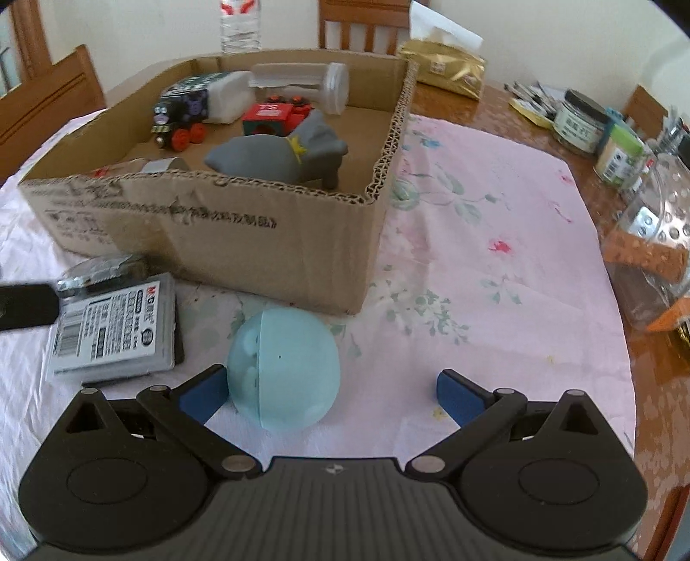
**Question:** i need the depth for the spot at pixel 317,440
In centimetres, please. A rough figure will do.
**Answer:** 13

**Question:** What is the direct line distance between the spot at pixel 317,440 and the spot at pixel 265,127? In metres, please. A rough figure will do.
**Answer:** 0.22

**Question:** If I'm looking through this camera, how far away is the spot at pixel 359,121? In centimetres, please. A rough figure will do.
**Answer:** 27

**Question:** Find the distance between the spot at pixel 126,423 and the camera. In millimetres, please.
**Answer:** 73

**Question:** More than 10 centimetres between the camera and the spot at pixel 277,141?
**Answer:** Yes

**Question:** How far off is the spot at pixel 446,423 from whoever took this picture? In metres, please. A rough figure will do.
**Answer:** 0.14

